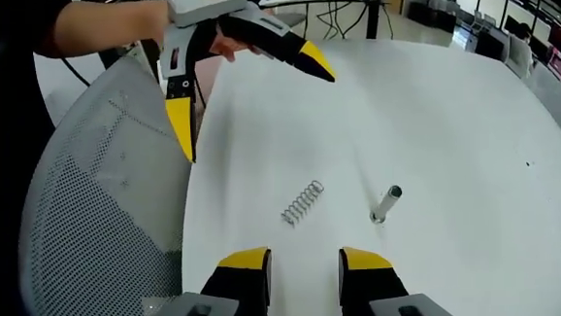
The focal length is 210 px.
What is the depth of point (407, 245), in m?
0.173
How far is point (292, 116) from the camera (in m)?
0.296
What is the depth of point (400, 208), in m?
0.199
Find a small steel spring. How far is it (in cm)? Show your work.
Pixel: (305, 200)
Endpoints: (286, 221), (321, 183)
Size in the image = √((321 − 286)² + (221 − 183)²) = 52 px
Real size ≈ 5.6 cm
Distance from the camera = focal length × real size / size in the image = 210 × 5.6 / 52 = 22.6 cm
